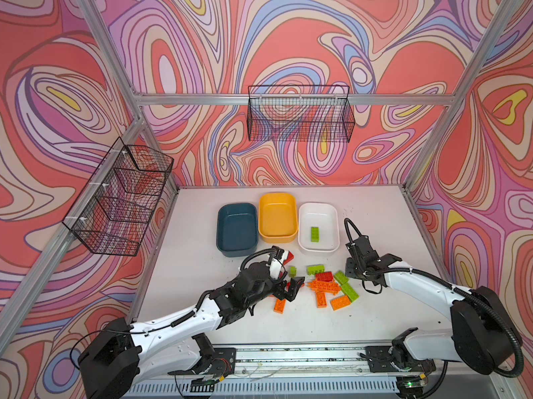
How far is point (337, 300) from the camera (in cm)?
86.1
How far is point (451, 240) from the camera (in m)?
0.967
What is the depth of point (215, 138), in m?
1.082
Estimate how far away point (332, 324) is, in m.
0.822
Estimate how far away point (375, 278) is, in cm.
63.8
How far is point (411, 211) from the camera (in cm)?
117.2
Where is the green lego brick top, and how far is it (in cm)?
(310, 270), 93.0 cm
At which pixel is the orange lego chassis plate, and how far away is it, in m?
(330, 287), 0.884 m
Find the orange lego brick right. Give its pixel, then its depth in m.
(337, 303), 0.851 m
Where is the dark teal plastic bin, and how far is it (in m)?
(237, 232), 1.094 m
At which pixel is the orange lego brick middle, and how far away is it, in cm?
(321, 298), 86.8 cm
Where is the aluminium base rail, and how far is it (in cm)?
(336, 368), 73.7 cm
